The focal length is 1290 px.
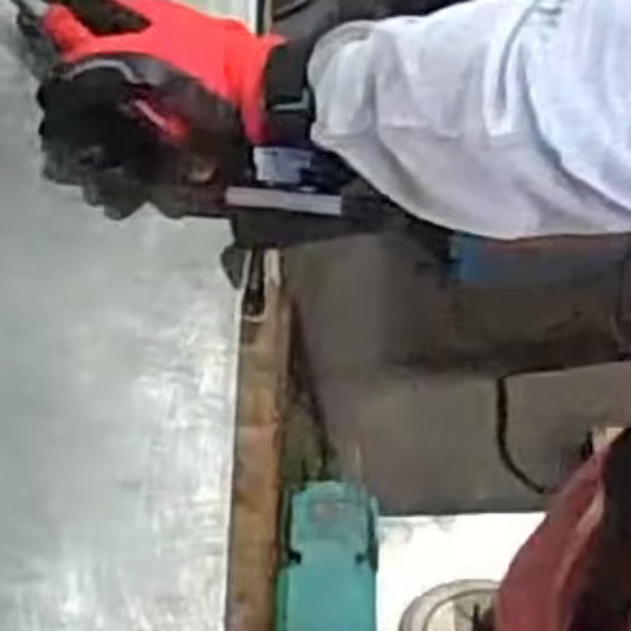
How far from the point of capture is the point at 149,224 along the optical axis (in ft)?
2.094

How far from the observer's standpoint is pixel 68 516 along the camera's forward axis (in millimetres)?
589

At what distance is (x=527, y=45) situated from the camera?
46.6cm

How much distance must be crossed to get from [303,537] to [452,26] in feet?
2.907

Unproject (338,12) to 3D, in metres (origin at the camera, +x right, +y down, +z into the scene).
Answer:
(0.035, -0.462, 1.960)

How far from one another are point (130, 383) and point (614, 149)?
0.270 m

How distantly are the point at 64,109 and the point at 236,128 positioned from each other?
0.269ft

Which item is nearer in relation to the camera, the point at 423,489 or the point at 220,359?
the point at 220,359

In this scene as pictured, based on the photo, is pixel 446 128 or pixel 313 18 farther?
pixel 313 18

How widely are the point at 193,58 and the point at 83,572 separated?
0.771 feet

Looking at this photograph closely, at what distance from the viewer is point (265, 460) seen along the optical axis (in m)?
1.365

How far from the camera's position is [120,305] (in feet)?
2.059

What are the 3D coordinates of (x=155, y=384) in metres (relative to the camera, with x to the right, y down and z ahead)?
(-0.075, 0.033, 0.609)

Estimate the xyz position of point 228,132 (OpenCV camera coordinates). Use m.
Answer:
(-0.039, -0.083, 0.587)

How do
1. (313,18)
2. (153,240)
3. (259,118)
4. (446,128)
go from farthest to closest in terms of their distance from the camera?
(313,18)
(153,240)
(259,118)
(446,128)

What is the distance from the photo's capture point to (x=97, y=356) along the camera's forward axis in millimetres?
619

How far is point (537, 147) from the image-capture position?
468 mm

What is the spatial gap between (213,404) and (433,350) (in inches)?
36.45

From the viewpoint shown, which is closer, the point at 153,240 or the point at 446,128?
the point at 446,128

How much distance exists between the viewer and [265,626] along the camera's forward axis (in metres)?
1.285

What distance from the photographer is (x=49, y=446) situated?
600mm

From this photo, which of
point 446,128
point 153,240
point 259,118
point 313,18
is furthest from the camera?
point 313,18

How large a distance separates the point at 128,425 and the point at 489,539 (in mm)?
872
